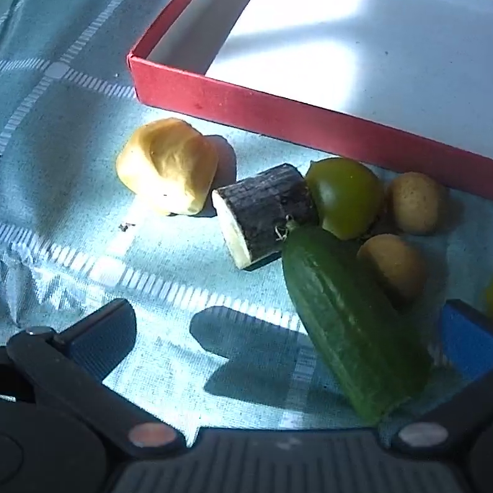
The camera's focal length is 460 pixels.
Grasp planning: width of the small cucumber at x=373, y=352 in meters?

approx. 0.03 meters

